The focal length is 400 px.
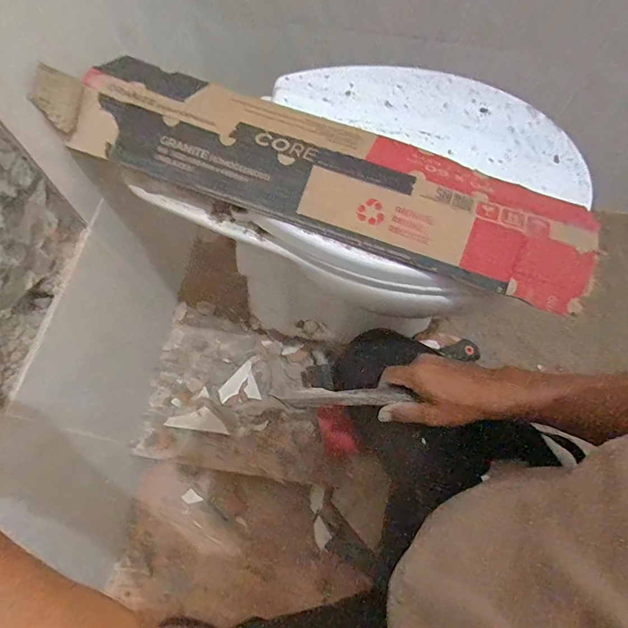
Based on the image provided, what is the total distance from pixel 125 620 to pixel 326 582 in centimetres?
56.6

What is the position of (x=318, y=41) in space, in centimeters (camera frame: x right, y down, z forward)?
(0.9, -53.1, 77.1)

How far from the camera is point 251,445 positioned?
727mm

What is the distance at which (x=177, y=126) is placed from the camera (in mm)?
457

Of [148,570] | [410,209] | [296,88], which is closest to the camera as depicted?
[410,209]

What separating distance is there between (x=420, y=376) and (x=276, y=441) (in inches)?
14.47

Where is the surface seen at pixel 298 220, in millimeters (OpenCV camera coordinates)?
(-18, -103, 438)

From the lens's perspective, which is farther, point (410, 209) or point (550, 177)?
point (550, 177)

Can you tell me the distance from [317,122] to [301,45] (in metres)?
0.42

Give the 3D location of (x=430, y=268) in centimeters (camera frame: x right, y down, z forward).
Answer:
(12.5, -4.9, 42.5)

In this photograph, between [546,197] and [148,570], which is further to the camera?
[148,570]

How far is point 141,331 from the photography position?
0.81 meters

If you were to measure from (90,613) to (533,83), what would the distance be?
682 millimetres

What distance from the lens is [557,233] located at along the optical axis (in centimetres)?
41.5

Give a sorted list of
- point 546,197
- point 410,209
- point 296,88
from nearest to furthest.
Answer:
point 410,209, point 546,197, point 296,88

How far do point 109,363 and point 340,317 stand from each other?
46.6 cm

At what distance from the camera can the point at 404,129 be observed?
499 mm

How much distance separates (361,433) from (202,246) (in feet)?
1.56

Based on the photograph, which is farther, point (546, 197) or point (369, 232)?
point (546, 197)

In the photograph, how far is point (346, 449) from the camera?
70.9 centimetres

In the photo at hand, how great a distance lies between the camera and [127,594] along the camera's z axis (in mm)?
697

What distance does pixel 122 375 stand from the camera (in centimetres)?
79.3

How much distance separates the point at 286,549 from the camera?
732 mm
